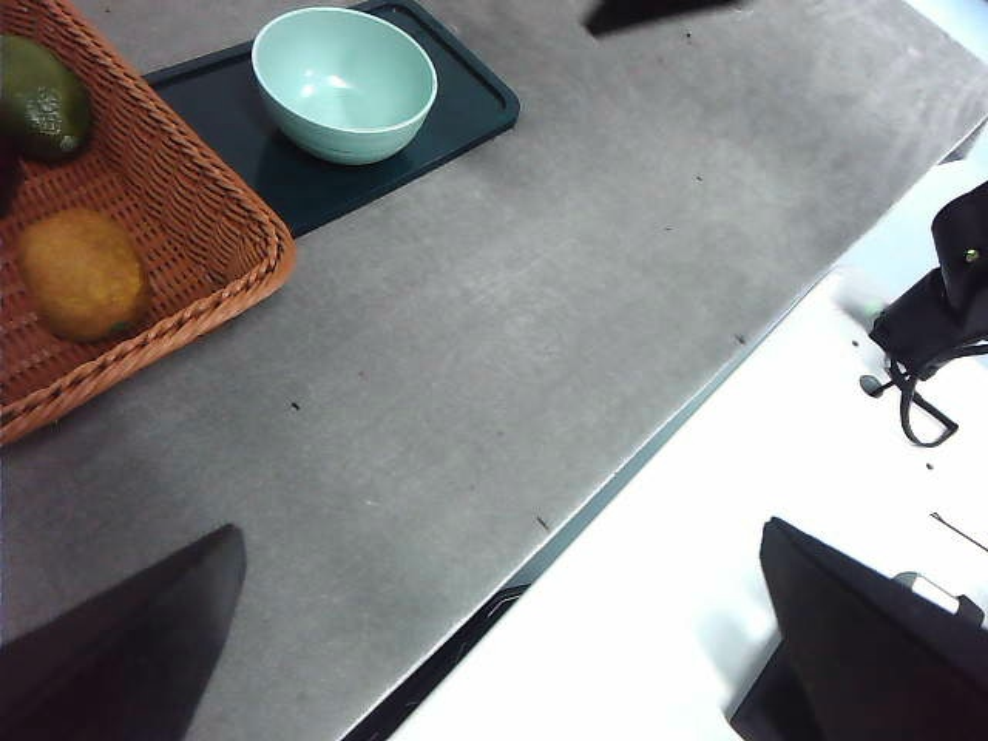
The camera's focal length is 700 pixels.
1. What lateral offset separates the yellow-brown fruit seen at [82, 277] from the gripper's fingertips?
It comes to 211 millimeters left.
2. What lateral offset separates the green fruit seen at [39, 96] from the gripper's fingertips?
It comes to 261 millimeters left.
3. If the end effector travels 500 millimeters straight along where it's pointed, does it stop short of the yellow-brown fruit seen at [82, 277]?
no
4. how far forward must the claw go to be level with the green fruit seen at [39, 96]
Something like 315 millimeters.
